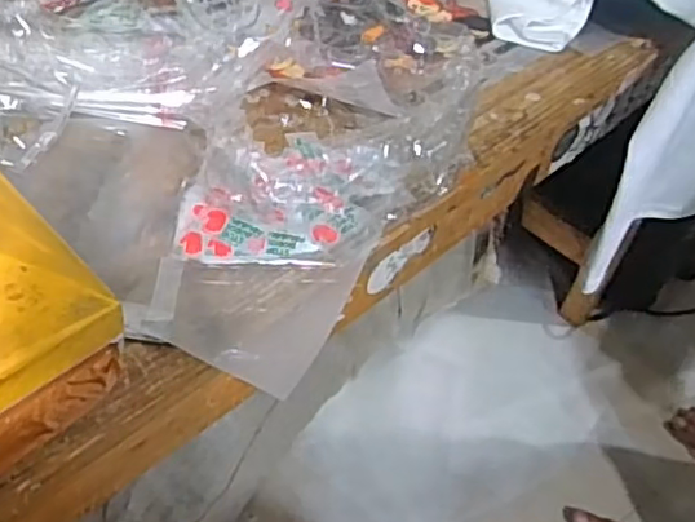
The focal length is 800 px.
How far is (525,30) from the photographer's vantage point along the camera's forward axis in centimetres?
76.6

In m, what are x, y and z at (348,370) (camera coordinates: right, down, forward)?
(-0.004, 0.156, 1.203)

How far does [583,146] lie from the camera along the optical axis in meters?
0.835

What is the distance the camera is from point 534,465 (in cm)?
133.9

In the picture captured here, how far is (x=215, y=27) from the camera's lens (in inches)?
26.96

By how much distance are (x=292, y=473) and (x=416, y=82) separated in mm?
817

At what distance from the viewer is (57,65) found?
21.31 inches

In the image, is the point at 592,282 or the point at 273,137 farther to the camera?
the point at 592,282

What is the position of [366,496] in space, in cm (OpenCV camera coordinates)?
(2.2, 35.2, 127.3)

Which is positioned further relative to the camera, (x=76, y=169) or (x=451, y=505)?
(x=451, y=505)

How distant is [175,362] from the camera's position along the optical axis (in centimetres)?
49.0

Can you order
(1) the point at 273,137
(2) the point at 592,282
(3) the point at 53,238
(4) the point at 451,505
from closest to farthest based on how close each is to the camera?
(3) the point at 53,238 < (1) the point at 273,137 < (2) the point at 592,282 < (4) the point at 451,505

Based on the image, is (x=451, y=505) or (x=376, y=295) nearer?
(x=376, y=295)

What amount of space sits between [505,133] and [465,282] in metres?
0.688

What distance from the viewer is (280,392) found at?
489mm

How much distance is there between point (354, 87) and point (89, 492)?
0.343m

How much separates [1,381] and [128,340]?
0.203 m

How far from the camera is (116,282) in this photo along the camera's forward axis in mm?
511

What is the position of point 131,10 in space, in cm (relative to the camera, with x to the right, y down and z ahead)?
(-19.9, -23.0, 70.5)

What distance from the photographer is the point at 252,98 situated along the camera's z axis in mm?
667

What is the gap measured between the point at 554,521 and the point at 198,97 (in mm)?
930

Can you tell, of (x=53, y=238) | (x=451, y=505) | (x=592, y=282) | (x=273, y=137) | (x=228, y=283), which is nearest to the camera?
(x=53, y=238)

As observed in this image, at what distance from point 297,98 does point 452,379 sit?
828 millimetres
